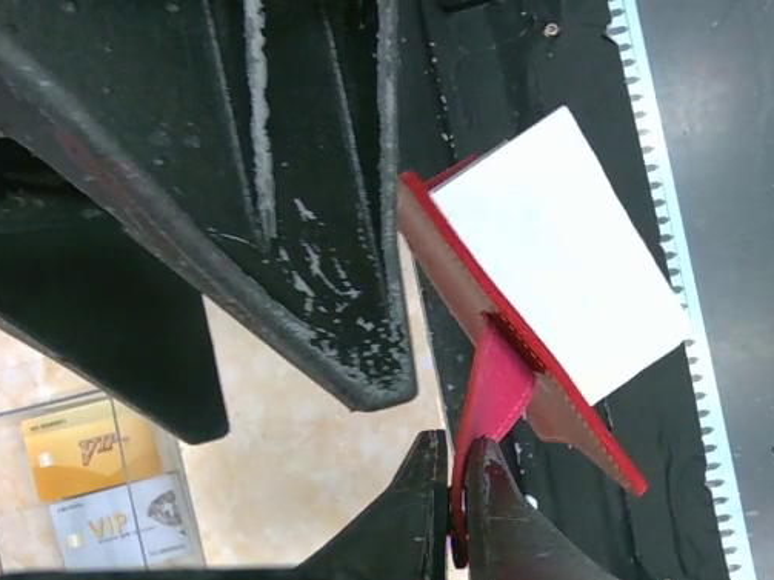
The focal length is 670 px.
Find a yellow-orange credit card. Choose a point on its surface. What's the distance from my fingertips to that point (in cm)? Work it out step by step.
Where the fingertips would meet: pixel (457, 456), depth ≈ 14.9 cm
Yellow-orange credit card: pixel (77, 445), depth ≈ 42.2 cm
Forward = object depth − fingertip depth = 42.2 − 14.9 = 27.3 cm
Right of the fingertips ≈ -24.2 cm
Down from the fingertips ≈ 2.9 cm
Straight-line distance = √(forward² + right² + down²) = √(27.3² + (-24.2)² + 2.9²) = 36.6 cm
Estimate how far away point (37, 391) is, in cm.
45.0
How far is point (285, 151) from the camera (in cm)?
10.6
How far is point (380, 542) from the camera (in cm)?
8.6
